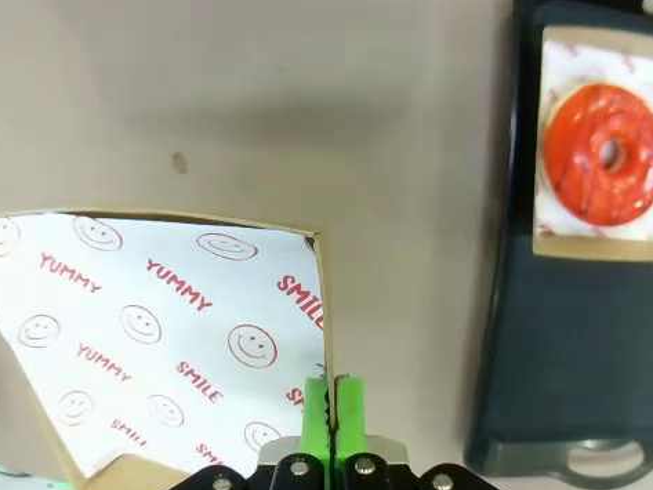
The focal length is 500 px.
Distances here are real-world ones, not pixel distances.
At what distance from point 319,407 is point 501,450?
328mm

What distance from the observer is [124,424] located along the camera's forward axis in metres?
0.18

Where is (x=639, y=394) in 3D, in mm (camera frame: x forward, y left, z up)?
(369, -278, -128)

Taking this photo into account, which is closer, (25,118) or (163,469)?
(163,469)

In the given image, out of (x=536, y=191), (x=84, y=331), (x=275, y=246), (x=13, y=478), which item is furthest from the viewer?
(x=13, y=478)

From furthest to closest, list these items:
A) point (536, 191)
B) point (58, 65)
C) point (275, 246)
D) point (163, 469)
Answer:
1. point (58, 65)
2. point (536, 191)
3. point (163, 469)
4. point (275, 246)

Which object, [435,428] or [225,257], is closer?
[225,257]

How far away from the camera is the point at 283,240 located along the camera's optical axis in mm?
141

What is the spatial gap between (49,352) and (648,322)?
0.41m

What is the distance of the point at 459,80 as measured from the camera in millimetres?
315

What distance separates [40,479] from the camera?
0.65 m

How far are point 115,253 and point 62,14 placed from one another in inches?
11.05

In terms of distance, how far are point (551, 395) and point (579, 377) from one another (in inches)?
1.09

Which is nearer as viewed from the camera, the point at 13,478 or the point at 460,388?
the point at 460,388

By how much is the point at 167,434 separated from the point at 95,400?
0.106 feet

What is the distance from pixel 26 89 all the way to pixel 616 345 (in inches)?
20.45

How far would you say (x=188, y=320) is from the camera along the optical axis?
0.521ft

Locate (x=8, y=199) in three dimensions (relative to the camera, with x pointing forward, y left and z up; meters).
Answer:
(0.371, 0.272, 0.043)

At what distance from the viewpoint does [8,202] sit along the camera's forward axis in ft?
1.22

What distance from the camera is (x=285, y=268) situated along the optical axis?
0.14 metres

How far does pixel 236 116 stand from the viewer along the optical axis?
1.102 ft

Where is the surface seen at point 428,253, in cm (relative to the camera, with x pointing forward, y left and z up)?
(35.4, -7.3, -0.6)

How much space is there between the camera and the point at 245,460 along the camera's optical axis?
182 millimetres
